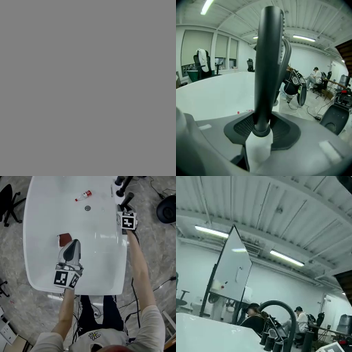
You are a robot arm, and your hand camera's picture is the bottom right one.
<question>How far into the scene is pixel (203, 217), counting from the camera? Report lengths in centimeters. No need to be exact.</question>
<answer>Around 313 centimeters</answer>
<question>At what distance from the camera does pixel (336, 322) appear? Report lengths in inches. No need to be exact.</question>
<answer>Around 148 inches</answer>
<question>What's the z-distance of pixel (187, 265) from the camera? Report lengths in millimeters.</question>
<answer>Around 3857 millimeters</answer>
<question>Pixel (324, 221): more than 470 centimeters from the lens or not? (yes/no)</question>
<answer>No</answer>
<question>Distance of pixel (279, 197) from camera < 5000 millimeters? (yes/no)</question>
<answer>Yes</answer>
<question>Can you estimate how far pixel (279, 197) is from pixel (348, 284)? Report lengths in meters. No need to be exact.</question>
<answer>Around 3.53 meters</answer>
